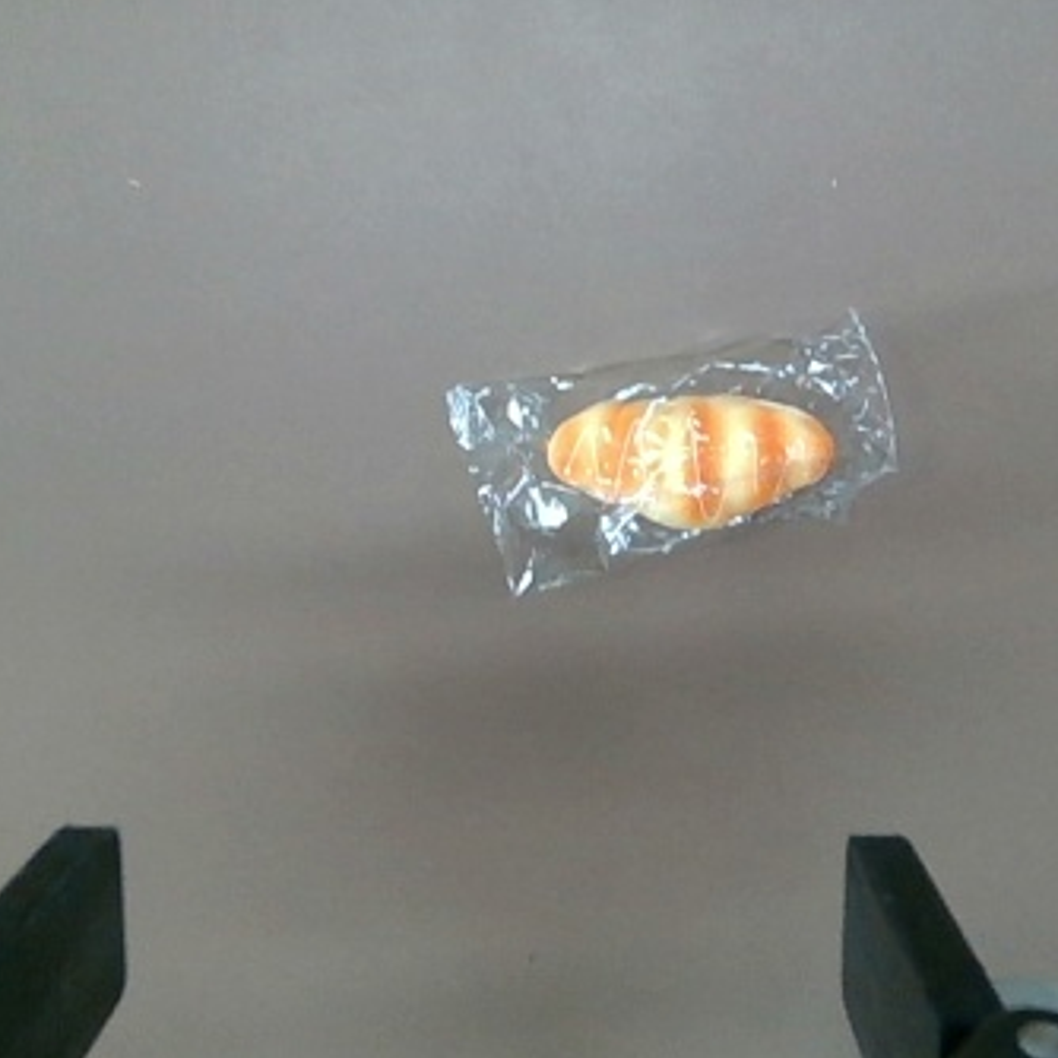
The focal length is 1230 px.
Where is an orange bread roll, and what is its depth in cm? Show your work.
Location: (695, 460)
Edge pixels: (549, 462), (828, 462)
Size in the image = 828 - 549 = 279 px
True size ≈ 12.6 cm
Distance = focal length * true size / size in the image = 1230 * 12.6 / 279 = 55.5 cm
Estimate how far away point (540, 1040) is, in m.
0.61
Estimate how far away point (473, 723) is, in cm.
59.1
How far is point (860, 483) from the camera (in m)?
0.57
